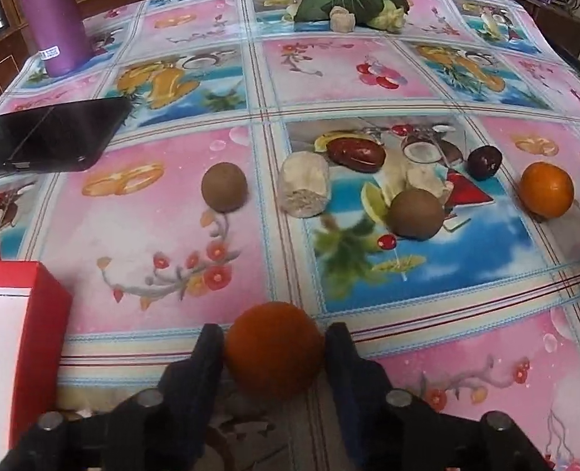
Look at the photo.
> Which is further into the scene, the orange at <274, 350> or the tabletop at <166, 263>?
Options: the tabletop | the orange
the tabletop
> Which of the red tray at <44, 307> and the point at <415, 250> is at the greater distance from the camera?
Options: the point at <415, 250> | the red tray at <44, 307>
the point at <415, 250>
> From this vantage point, how far off is the point at <37, 224>?
Options: 8 cm | 17 cm | 33 cm
17 cm
